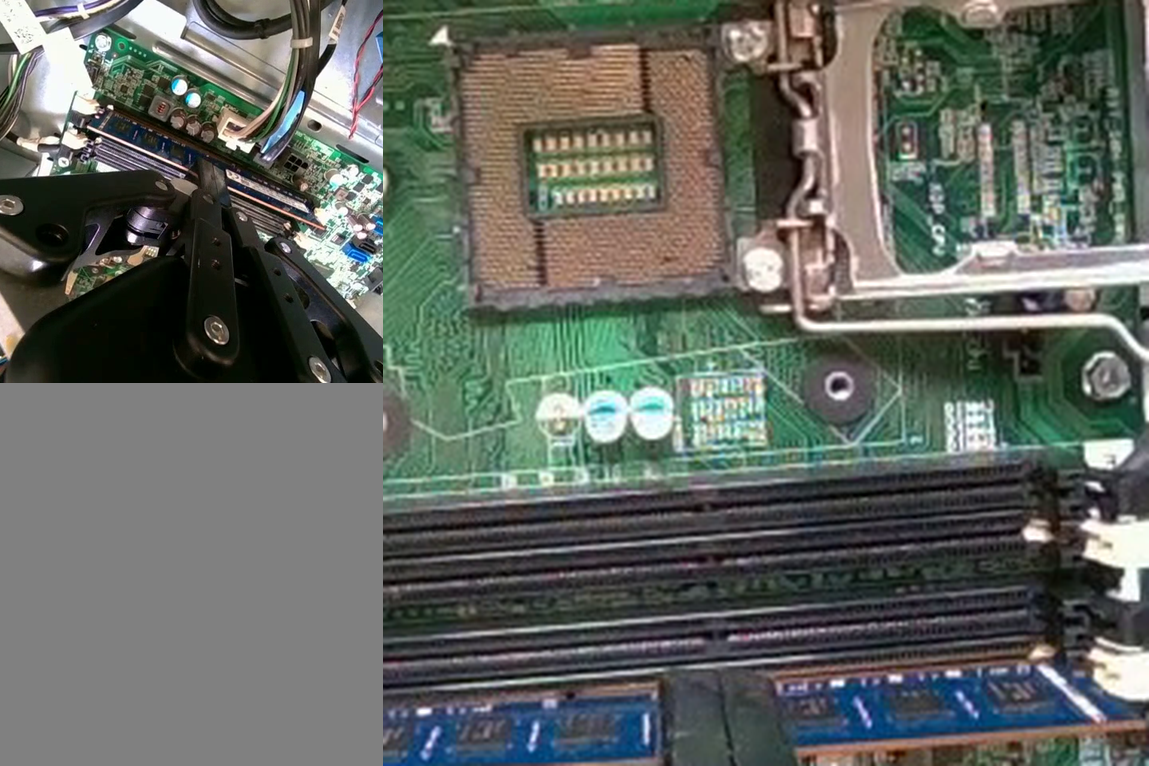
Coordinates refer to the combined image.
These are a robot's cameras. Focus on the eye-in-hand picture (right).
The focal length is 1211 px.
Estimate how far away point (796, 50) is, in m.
0.19
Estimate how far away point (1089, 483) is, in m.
0.18
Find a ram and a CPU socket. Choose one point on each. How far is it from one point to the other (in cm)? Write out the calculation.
Ram: pixel (933, 709), depth: about 17.6 cm
CPU socket: pixel (601, 160), depth: about 19.1 cm
Gap in the image plane: about 9.6 cm
Depth gap = 19.1 - 17.6 = 1.5 cm
Straight-line distance = sqrt(gap in the image plane^2 + depth gap^2) = sqrt(9.6^2 + 1.5^2) = 9.7 cm
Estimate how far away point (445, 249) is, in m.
0.19
